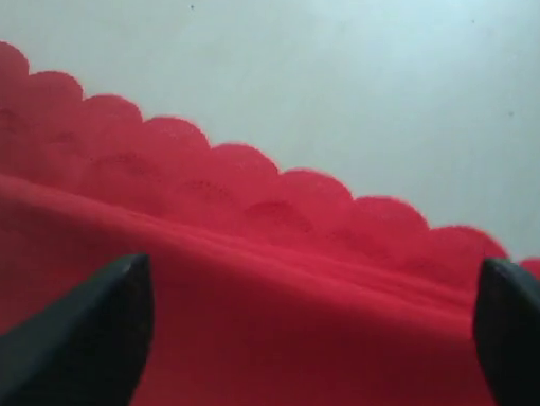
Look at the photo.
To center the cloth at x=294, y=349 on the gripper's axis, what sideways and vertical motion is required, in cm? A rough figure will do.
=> 1 cm to the left, then 8 cm down.
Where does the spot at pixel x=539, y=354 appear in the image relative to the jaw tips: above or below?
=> Below.
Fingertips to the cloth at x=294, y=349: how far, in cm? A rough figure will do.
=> About 10 cm.
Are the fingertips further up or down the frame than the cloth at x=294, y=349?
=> Up.
